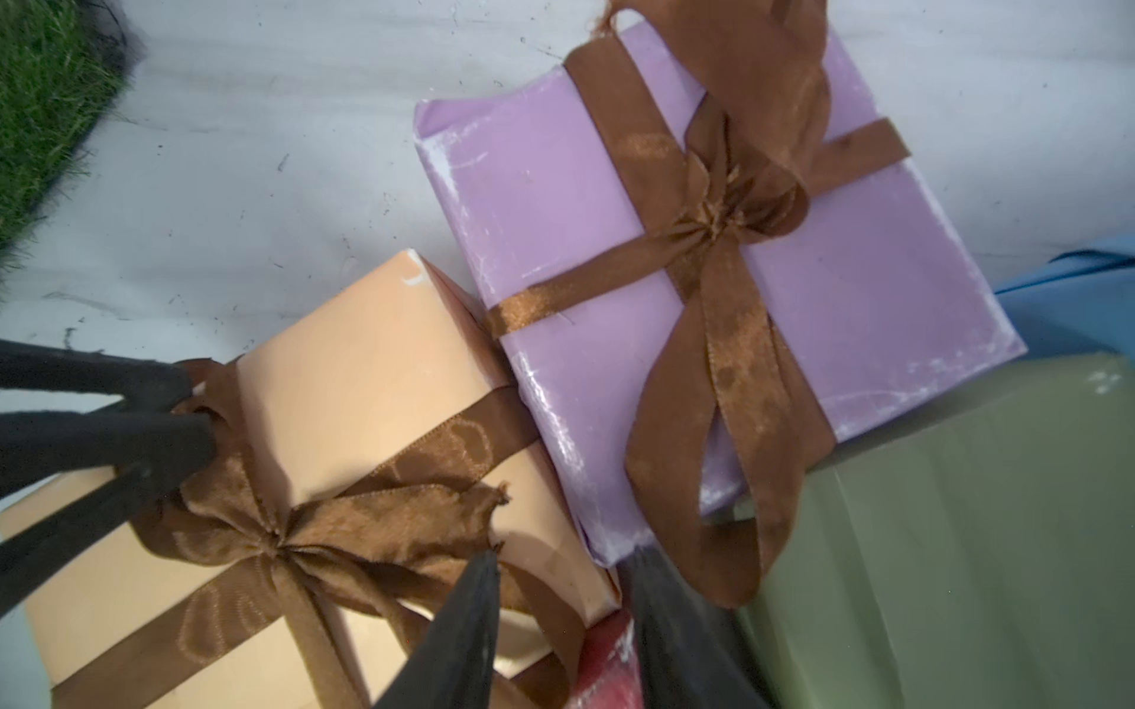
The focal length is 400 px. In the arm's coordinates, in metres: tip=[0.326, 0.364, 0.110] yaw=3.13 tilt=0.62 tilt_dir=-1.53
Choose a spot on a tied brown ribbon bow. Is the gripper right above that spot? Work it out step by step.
Tied brown ribbon bow: at (719, 198)
Spot straight below the gripper: (565, 539)
Gap right in the image: about 0.042 m
Gap up in the image: about 0.090 m
Image right, in the arm's axes = (cos(yaw), sin(yaw)) = (cos(3.13), sin(3.13)) = (-1.000, 0.012)
Image up, in the arm's axes = (-sin(yaw), cos(yaw)) = (-0.012, -1.000)
Move = gap right * image right + gap up * image up = 0.042 * (-1.000, 0.012) + 0.090 * (-0.012, -1.000) = (-0.043, -0.089) m
Target = tip + move = (0.326, 0.364) + (-0.043, -0.089) = (0.283, 0.275) m
Distance to move = sqrt((-0.043)^2 + (-0.089)^2) = 0.099 m
Lined up (within 0.02 m)? 0.099 >= 0.02, so no
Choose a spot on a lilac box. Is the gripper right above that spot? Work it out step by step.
Lilac box: at (884, 308)
Spot straight below the gripper: (565, 539)
Gap right in the image: about 0.089 m
Gap up in the image: about 0.064 m
Image right, in the arm's axes = (cos(yaw), sin(yaw)) = (cos(3.13), sin(3.13)) = (-1.000, 0.012)
Image up, in the arm's axes = (-sin(yaw), cos(yaw)) = (-0.012, -1.000)
Move = gap right * image right + gap up * image up = 0.089 * (-1.000, 0.012) + 0.064 * (-0.012, -1.000) = (-0.090, -0.063) m
Target = tip + move = (0.326, 0.364) + (-0.090, -0.063) = (0.236, 0.301) m
Distance to move = sqrt((-0.090)^2 + (-0.063)^2) = 0.110 m
Lined up (within 0.02 m)? 0.110 >= 0.02, so no
